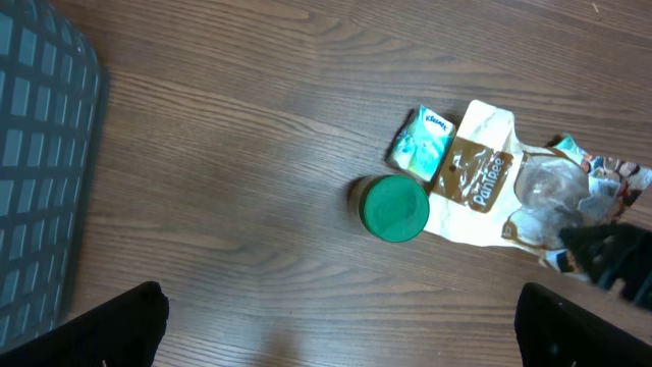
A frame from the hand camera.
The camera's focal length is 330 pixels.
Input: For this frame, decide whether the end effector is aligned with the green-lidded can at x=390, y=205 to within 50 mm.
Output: Nope.
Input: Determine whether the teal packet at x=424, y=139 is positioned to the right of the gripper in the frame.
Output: Yep.
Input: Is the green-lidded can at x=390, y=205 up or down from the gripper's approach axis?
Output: Down.
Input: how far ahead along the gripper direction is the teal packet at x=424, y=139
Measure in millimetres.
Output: 288 mm.
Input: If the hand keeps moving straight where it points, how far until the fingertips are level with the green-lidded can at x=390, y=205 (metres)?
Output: 0.204 m.
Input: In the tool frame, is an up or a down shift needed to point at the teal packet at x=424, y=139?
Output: Down.
